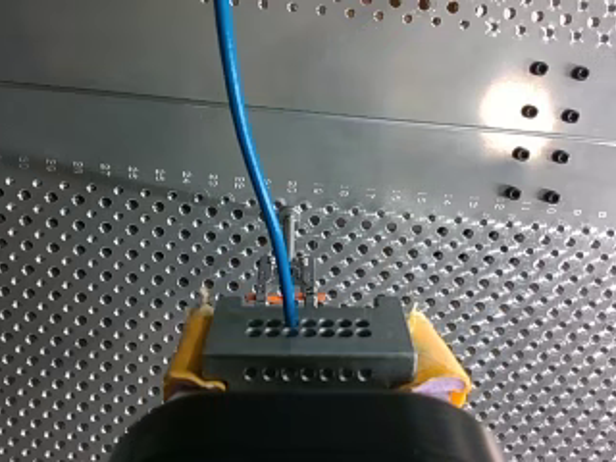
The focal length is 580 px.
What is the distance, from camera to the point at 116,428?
494 mm

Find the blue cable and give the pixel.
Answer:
[247, 153]

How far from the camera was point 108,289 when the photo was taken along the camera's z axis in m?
0.46

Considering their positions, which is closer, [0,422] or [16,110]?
[16,110]

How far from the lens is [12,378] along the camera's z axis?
0.48 meters

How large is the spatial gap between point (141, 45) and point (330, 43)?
132mm

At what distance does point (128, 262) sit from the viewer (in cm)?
45.3

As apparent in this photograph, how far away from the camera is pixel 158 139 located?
1.402 ft

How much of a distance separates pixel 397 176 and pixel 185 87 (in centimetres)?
16.8

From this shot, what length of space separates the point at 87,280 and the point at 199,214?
0.345 feet

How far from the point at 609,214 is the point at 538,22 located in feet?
0.51

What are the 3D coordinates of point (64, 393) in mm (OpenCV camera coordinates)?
(-205, 137, 483)

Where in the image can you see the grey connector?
[310, 333]

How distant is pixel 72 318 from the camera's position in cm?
46.5

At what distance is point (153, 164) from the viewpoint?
43.2cm

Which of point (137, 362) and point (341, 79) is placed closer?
point (341, 79)

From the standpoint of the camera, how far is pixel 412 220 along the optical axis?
0.45 m

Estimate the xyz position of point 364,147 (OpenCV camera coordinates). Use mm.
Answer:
(42, -62, 433)

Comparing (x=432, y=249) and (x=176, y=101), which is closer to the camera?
(x=176, y=101)
